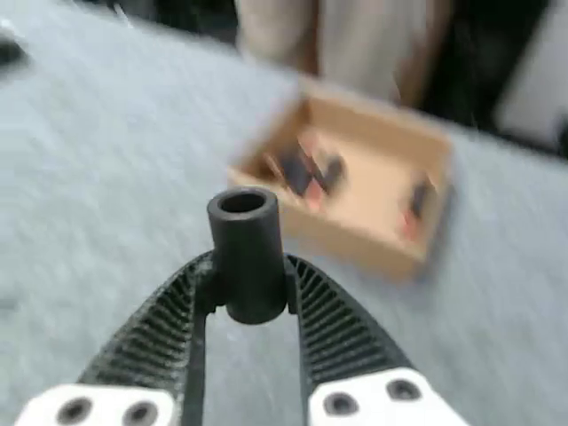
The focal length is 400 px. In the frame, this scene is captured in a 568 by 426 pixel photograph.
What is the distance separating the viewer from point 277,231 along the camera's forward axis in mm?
121

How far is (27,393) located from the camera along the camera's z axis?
22.9cm

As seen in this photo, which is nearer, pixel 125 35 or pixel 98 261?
pixel 98 261

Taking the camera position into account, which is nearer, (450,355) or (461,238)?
(450,355)

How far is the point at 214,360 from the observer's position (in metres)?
0.25

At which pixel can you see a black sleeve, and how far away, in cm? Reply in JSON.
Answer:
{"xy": [248, 253], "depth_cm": 11.6}

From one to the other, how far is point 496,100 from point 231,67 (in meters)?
1.23

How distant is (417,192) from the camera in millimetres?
349

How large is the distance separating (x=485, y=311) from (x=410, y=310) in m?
0.05

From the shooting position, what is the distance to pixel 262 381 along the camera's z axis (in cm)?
24.2

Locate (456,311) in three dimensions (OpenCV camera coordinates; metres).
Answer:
(0.123, 0.073, 0.281)

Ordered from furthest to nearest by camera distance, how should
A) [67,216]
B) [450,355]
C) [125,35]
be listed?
[125,35] > [67,216] > [450,355]

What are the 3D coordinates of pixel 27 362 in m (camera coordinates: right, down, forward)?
(-0.150, 0.093, 0.240)

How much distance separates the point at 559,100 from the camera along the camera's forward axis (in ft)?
4.43

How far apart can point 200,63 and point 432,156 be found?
0.948ft

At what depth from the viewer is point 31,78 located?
0.43 meters

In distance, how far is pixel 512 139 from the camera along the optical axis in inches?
54.62

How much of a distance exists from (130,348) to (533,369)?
269 millimetres
